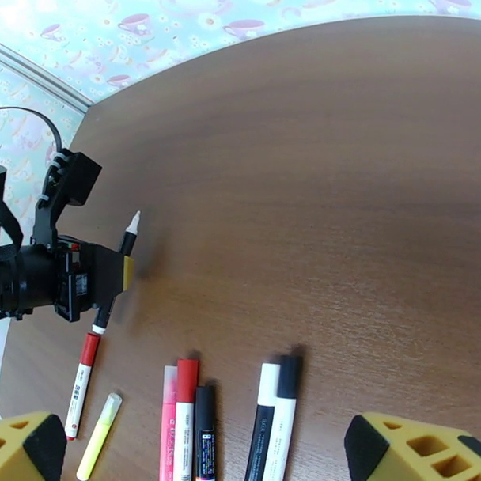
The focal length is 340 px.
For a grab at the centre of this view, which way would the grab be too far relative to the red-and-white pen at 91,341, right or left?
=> right
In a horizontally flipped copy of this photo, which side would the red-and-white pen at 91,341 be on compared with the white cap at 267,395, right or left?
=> right
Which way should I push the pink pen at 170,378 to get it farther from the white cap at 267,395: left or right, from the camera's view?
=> left
